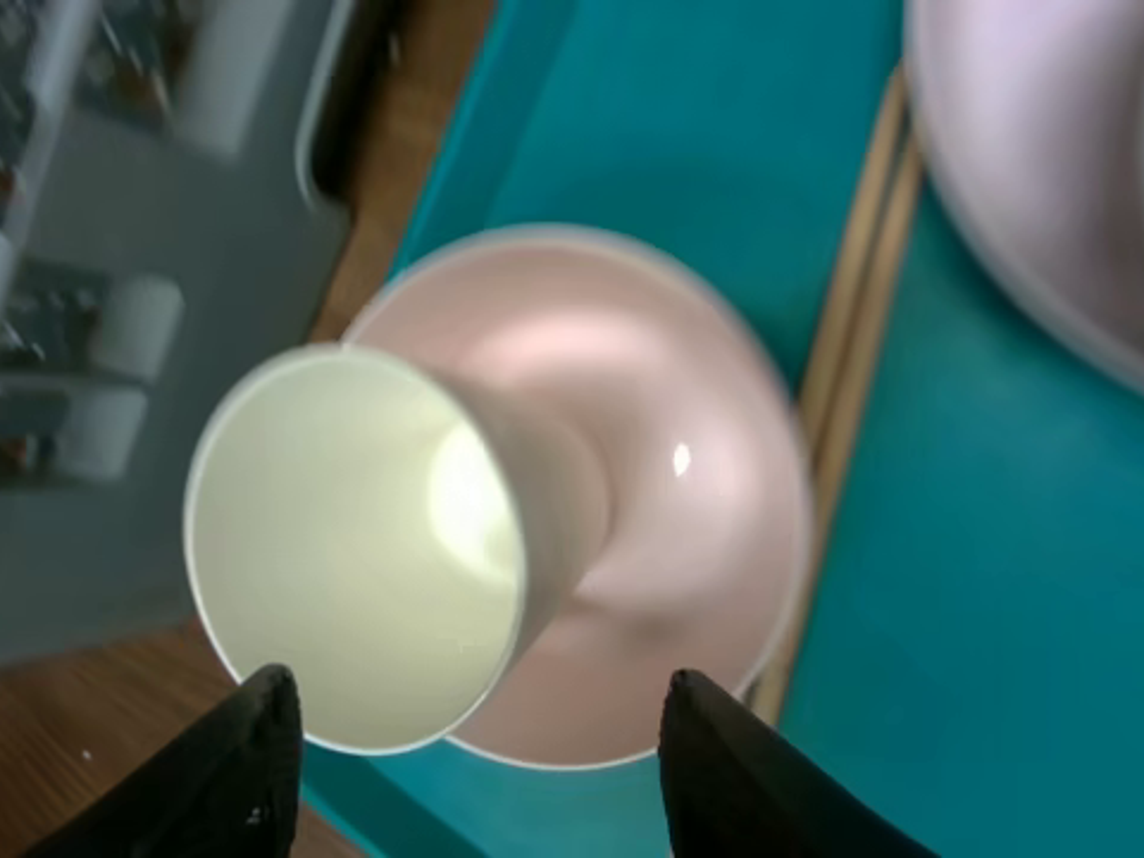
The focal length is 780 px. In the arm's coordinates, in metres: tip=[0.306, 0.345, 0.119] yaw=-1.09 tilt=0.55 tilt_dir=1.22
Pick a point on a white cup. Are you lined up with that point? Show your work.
White cup: at (396, 525)
Spot straight below the gripper: (651, 547)
Error right in the image ≈ -0.056 m
Error up in the image ≈ 0.008 m
Image right, in the arm's axes = (cos(yaw), sin(yaw)) = (cos(-1.09), sin(-1.09)) = (0.462, -0.887)
Image up, in the arm's axes = (-sin(yaw), cos(yaw)) = (0.887, 0.462)
Move = error right · image right + error up · image up = -0.056 · (0.462, -0.887) + 0.008 · (0.887, 0.462) = (-0.019, 0.053) m
Goal = tip + move = (0.306, 0.345) + (-0.019, 0.053) = (0.287, 0.398) m
Length of the move = √((-0.019)² + 0.053²) = 0.056 m
Lined up (within 0.02 m)? 0.056 ≥ 0.02, so no
